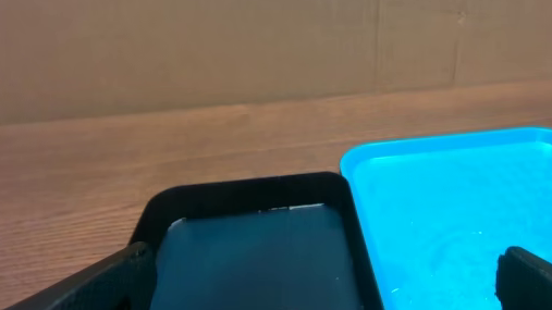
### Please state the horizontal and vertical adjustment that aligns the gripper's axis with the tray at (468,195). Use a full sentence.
Move the gripper 14.9 cm to the right and 14.8 cm down.

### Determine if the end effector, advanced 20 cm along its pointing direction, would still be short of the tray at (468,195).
Yes

